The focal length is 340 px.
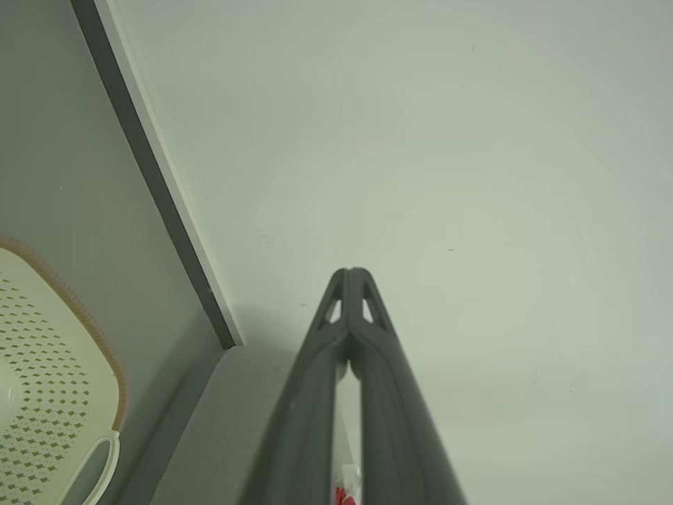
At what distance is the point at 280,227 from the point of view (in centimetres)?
70.5

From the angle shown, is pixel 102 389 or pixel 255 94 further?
pixel 255 94

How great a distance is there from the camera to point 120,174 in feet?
2.120

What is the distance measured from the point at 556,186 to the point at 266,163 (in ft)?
1.739

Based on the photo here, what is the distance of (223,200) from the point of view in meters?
0.688

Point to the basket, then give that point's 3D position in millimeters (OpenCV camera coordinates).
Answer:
(36, 365), at (-382, 143, 422)

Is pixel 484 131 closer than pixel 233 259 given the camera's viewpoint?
Yes

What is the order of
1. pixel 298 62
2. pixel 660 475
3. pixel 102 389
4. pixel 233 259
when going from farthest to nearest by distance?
pixel 660 475 > pixel 233 259 > pixel 298 62 > pixel 102 389

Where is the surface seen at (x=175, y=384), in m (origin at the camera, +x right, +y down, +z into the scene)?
(-0.358, 0.295, 0.751)

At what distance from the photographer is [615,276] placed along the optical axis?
2.196 feet

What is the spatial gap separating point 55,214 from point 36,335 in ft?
0.697

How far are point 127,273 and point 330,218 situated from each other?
404 millimetres

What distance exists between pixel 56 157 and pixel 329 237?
0.469 metres

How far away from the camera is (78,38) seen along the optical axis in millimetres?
563

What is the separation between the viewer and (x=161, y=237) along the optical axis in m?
0.743

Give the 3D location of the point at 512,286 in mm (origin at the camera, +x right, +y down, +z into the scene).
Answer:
(381, 74, 716)

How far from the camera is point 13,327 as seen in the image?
1.278 ft

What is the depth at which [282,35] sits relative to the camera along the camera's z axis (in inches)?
21.05
